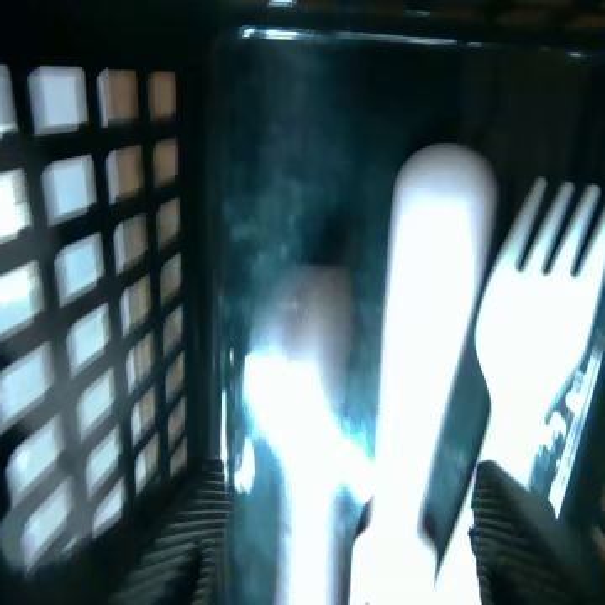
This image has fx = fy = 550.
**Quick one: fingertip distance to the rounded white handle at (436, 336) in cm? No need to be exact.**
5 centimeters.

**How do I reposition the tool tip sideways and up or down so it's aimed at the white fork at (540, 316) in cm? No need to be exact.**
Right 5 centimeters; up 1 centimeter.

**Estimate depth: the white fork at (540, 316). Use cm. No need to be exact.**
13 centimeters.

